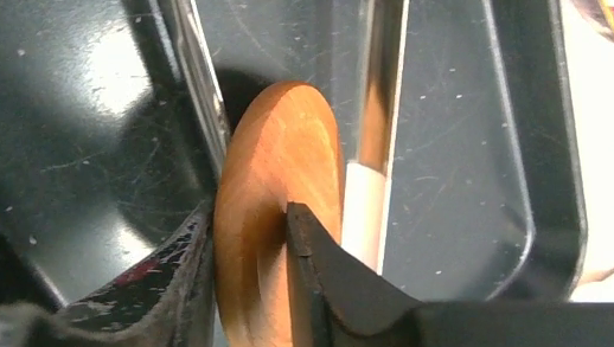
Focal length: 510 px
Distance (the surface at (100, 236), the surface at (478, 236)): 18.9 centimetres.
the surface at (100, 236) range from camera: 16.0 centimetres.
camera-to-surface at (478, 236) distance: 27.1 centimetres.
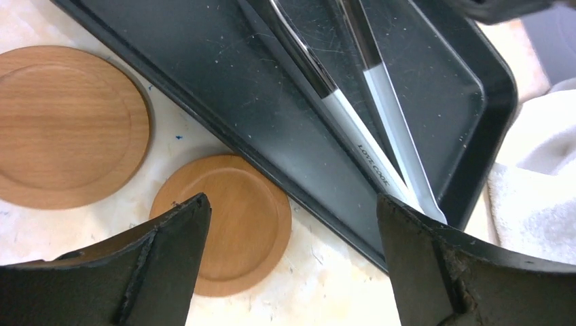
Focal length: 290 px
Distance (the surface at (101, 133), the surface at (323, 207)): 15.3 centimetres.
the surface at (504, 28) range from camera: 33.0 centimetres.
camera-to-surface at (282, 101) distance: 21.7 centimetres.
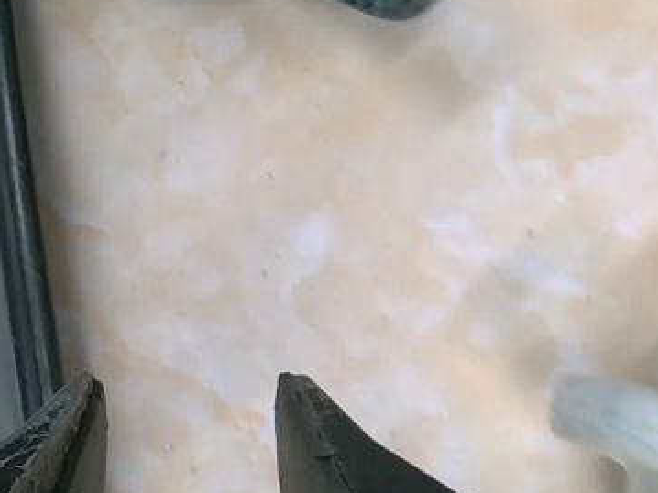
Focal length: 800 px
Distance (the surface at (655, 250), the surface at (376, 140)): 9.1 centimetres.
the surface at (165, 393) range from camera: 22.1 centimetres.
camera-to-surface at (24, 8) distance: 22.4 centimetres.
